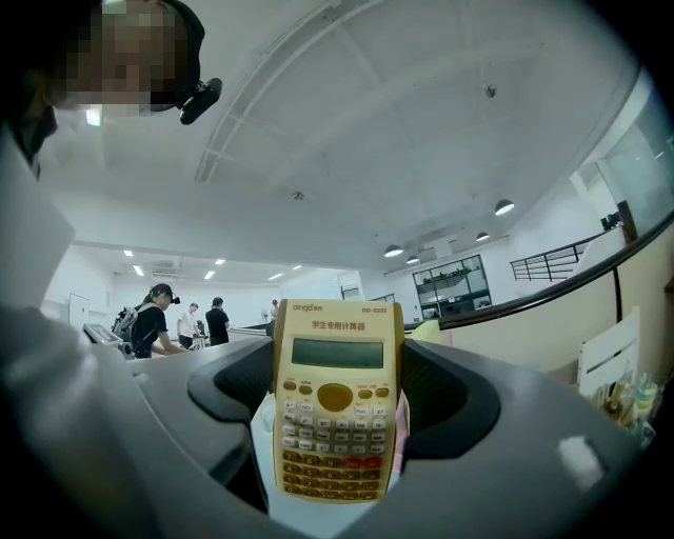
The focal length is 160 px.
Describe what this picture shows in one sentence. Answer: A fisheye view from a gripper shows a gold student calculator held between dark gripper fingers, in a bright white room with several people in the background.
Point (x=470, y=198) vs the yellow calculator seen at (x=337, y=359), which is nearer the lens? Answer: The yellow calculator seen at (x=337, y=359)
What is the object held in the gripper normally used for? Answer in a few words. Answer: Doing maths calculations
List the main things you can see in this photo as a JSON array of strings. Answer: ["gold calculator", "dark gripper fingers", "people", "backpack", "ceiling lights", "black railing", "white chair", "windows"]
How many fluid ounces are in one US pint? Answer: There are 16 US fluid ounces in one US pint.
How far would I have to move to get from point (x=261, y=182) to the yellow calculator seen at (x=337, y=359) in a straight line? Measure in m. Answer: 3.29 meters
